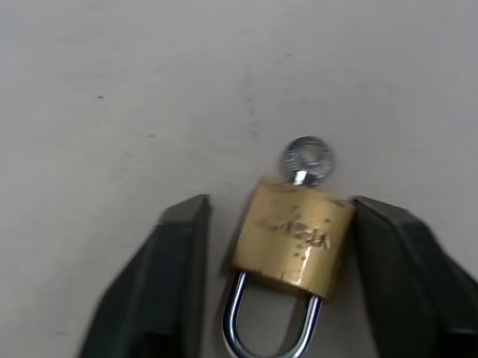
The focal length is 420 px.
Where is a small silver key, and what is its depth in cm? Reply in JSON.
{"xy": [309, 156], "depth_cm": 10.7}
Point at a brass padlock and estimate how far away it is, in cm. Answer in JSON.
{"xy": [291, 237], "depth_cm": 9.0}
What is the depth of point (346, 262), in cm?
10.2
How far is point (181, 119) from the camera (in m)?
0.111
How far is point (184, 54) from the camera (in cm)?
11.7
